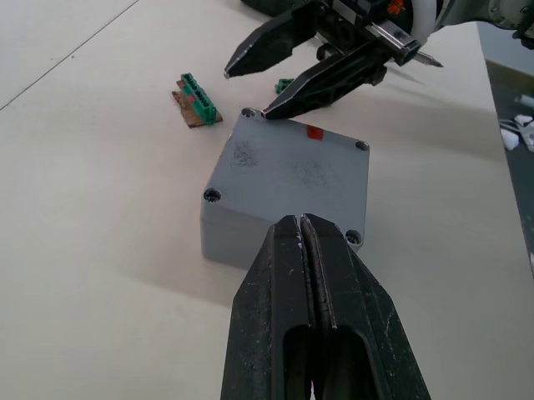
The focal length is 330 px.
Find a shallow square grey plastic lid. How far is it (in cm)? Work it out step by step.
Position in the image: (288, 162)
Endpoints: (208, 179), (364, 218)
Apparent span = √((364 − 208)² + (218 − 179)²) = 161 px
Physical span ≈ 6.9 cm
Depth = focal length × physical span ÷ apparent span = 330 × 6.9 ÷ 161 = 14.1 cm
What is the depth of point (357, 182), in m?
0.153
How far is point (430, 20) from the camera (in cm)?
16.7
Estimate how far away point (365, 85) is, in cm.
27.5
